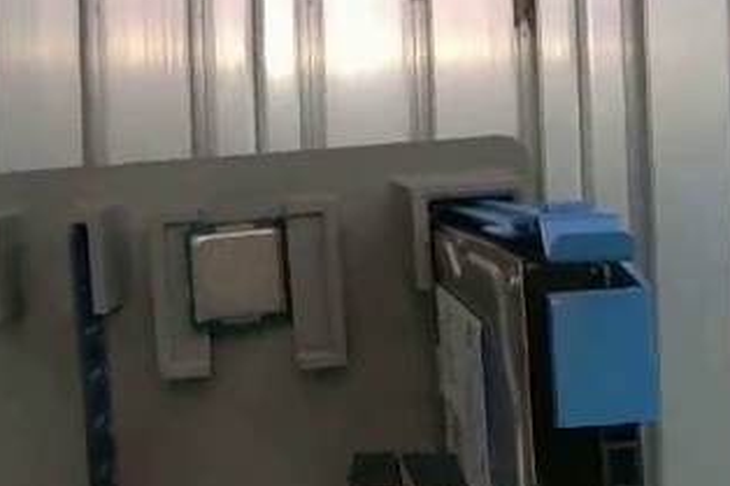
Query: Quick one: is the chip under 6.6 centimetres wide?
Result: yes
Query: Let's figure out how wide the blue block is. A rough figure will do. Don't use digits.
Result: two centimetres
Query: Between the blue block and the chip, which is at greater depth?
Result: the chip
